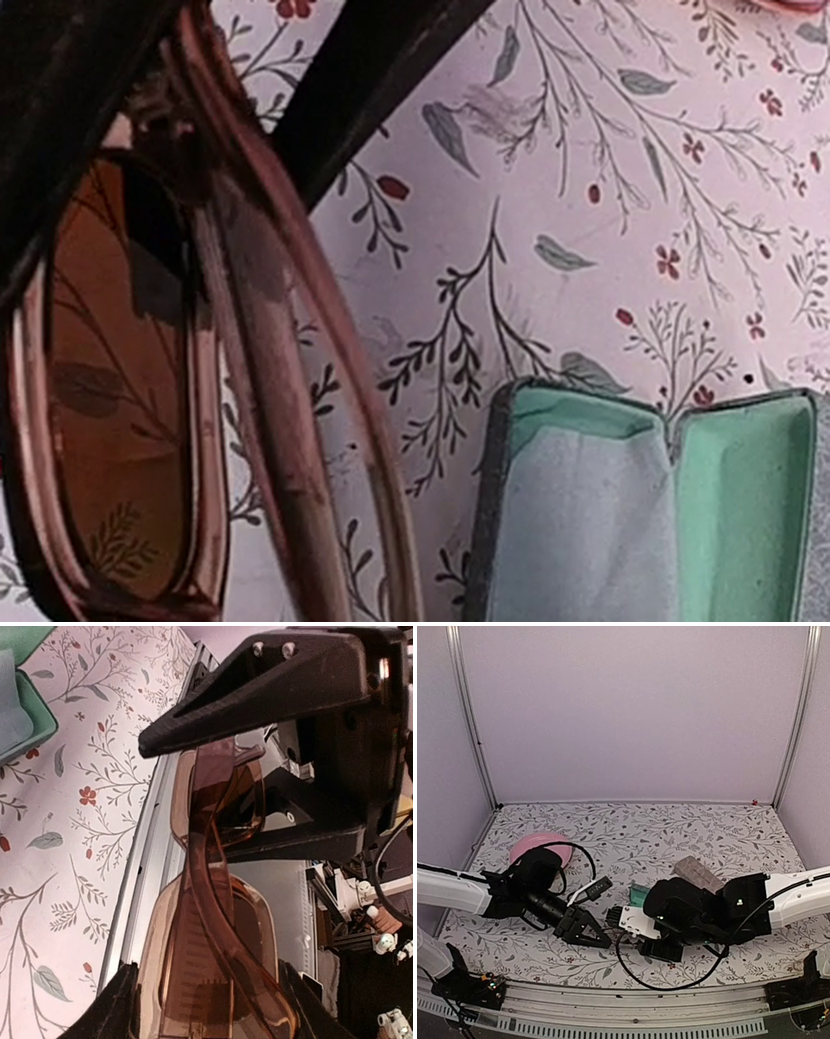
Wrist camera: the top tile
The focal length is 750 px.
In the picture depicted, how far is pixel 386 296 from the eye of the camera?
24.1 centimetres

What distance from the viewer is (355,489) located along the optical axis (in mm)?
221

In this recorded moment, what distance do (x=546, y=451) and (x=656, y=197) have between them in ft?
0.403

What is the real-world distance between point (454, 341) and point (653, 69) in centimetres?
17.1

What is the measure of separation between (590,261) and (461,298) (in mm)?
58

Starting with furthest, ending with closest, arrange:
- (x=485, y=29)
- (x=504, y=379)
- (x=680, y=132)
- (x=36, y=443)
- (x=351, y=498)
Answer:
(x=680, y=132), (x=485, y=29), (x=504, y=379), (x=351, y=498), (x=36, y=443)

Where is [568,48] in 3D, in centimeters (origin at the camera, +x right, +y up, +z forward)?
(6.6, 11.1, 30.1)

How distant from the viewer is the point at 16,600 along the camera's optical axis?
0.176 m

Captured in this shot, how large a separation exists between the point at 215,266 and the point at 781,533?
0.181 meters

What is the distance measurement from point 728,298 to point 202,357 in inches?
10.57

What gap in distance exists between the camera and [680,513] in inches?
9.31

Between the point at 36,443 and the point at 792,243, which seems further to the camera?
the point at 792,243

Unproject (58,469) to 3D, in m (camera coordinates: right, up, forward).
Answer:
(-0.031, -0.014, 0.059)

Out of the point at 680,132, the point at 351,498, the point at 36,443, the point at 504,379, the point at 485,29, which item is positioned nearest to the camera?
the point at 36,443

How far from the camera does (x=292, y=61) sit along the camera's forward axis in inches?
9.82

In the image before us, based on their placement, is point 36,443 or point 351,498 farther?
point 351,498

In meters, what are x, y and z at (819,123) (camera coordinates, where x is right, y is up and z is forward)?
(0.226, 0.106, 0.367)

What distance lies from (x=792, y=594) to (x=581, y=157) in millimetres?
180

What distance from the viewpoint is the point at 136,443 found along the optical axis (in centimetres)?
7.0

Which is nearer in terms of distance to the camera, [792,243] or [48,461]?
[48,461]

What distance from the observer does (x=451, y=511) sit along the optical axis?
232mm

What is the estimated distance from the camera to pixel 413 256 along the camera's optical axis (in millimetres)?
249

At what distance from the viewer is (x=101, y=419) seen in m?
0.065
